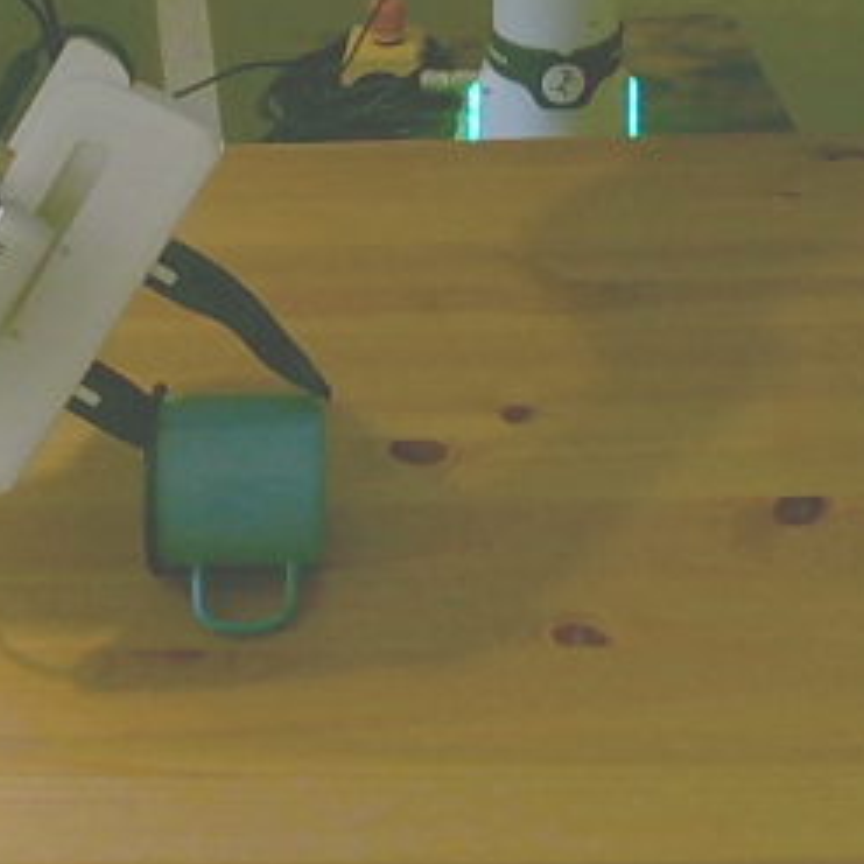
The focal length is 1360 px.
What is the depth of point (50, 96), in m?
0.565
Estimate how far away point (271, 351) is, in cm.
60.5
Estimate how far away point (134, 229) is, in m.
0.581
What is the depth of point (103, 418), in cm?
61.3
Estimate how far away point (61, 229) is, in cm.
58.1
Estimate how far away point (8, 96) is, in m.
0.577
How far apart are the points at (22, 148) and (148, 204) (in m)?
0.057
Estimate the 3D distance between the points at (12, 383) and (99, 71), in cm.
14.3
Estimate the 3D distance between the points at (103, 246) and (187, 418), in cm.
9.6
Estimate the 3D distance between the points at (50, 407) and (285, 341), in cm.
10.8
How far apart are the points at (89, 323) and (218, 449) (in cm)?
8.4
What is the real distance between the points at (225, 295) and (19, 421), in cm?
10.8
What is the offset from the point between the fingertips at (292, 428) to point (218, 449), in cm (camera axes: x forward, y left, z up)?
-0.8, 3.3, -0.8
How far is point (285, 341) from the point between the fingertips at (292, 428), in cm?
4.3
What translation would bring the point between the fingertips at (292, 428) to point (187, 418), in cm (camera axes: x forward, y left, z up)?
0.1, 4.8, 0.5
